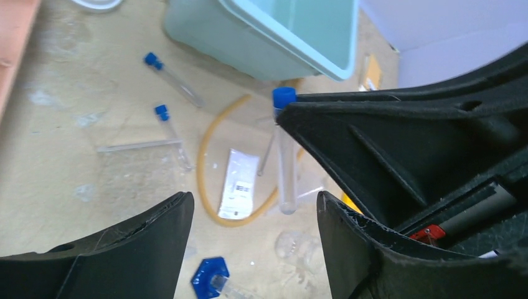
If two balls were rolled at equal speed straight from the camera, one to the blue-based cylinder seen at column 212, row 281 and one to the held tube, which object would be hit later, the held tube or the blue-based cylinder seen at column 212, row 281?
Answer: the blue-based cylinder
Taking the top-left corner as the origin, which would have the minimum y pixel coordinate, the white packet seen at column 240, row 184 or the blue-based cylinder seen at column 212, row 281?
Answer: the white packet
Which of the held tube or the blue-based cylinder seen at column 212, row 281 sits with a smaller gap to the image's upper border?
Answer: the held tube
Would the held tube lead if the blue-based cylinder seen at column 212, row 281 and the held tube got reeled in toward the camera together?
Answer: yes
